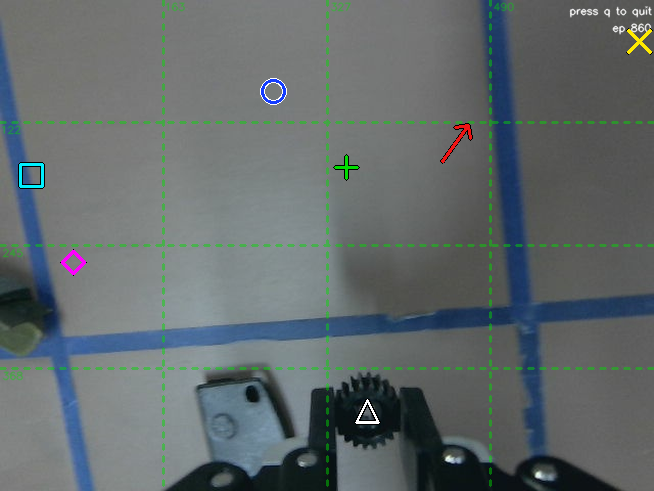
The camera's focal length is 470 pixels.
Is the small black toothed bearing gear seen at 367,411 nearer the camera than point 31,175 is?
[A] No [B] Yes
B
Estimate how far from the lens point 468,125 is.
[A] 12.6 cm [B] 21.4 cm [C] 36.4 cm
B
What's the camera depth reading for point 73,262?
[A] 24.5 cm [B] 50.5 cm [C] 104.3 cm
A
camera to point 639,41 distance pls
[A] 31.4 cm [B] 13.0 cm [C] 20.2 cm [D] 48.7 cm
C
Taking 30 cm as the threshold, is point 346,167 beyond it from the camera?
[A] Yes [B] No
B
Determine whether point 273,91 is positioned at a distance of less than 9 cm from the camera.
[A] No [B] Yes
A
